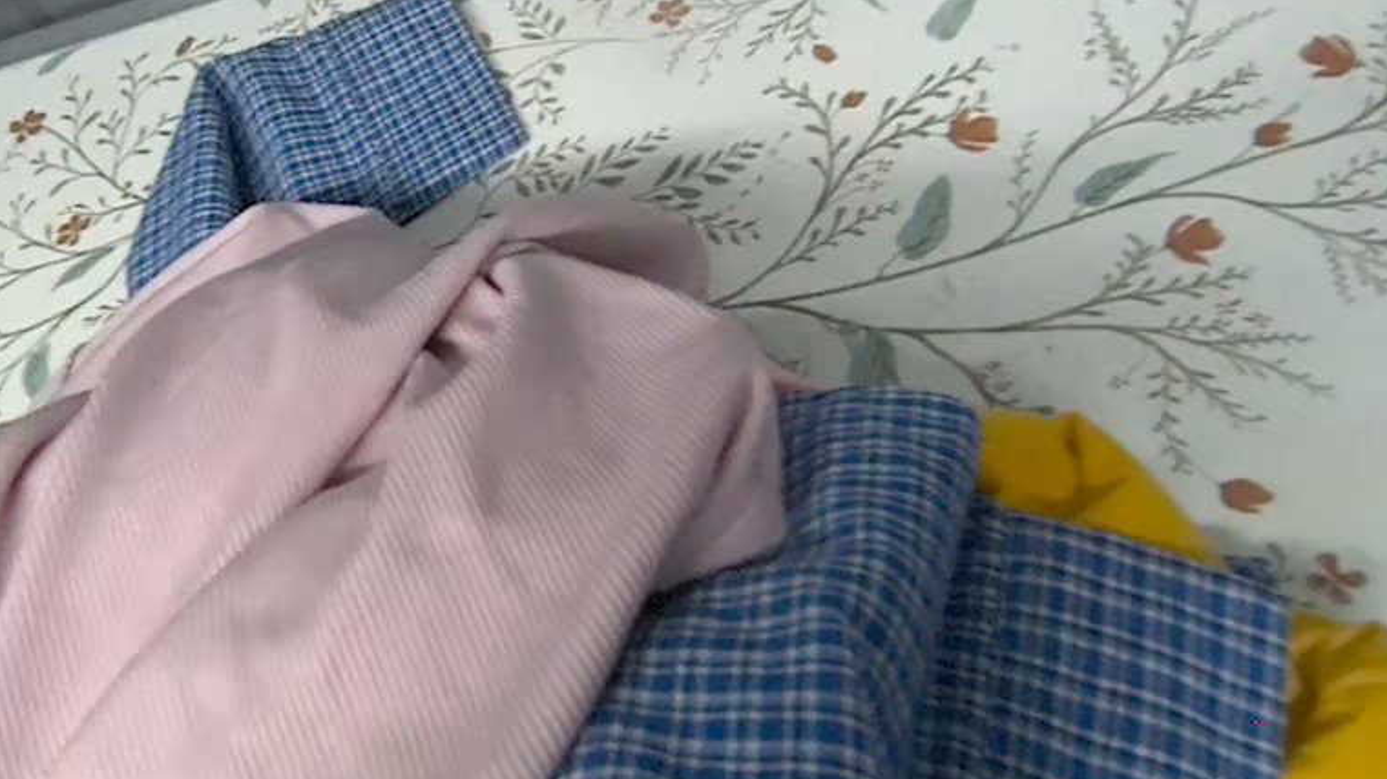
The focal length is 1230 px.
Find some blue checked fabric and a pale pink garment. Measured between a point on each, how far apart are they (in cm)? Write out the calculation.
Blue checked fabric: at (365, 110), depth: about 47.7 cm
Pale pink garment: at (208, 674), depth: about 20.6 cm
Difference in the image plane: about 11.6 cm
Depth difference = 47.7 - 20.6 = 27.1 cm
Straight-line distance = sqrt(difference in the image plane^2 + depth difference^2) = sqrt(11.6^2 + 27.1^2) = 29.5 cm
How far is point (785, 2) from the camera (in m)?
0.455
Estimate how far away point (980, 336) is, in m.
0.362
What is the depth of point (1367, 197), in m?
0.347
